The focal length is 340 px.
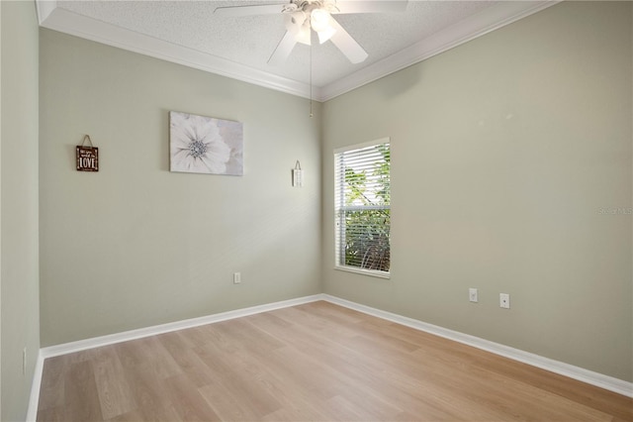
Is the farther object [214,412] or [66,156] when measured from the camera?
[66,156]

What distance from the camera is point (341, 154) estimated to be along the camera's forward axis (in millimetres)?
4227

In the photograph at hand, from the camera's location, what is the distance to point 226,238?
11.9ft

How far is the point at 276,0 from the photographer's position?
269 centimetres

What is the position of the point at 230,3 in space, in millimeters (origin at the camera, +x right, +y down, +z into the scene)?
(-660, -1600, 2598)

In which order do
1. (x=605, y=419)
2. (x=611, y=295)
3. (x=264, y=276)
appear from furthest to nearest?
1. (x=264, y=276)
2. (x=611, y=295)
3. (x=605, y=419)

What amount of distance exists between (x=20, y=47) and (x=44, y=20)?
4.55ft

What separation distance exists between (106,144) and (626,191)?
3889 mm

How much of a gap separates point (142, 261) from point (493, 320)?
3096mm

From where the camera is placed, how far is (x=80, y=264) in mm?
2801

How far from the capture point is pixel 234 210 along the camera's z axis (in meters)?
3.70

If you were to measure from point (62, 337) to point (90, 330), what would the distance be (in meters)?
0.19

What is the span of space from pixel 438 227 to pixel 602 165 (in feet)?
4.20

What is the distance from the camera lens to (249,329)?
10.8ft

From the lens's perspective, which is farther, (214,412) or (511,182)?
(511,182)

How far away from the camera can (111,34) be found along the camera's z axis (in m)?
2.92

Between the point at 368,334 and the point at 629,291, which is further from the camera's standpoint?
the point at 368,334

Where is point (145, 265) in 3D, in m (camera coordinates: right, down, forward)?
(-1.59, 0.51, 3.13)

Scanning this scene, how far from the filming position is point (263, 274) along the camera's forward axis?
3910 mm

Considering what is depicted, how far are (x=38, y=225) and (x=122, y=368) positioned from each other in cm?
123

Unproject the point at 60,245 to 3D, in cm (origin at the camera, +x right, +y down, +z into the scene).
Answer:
(-207, 28, 272)

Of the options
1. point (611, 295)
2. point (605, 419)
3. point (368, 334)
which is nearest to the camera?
point (605, 419)

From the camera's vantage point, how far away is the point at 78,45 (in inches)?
111
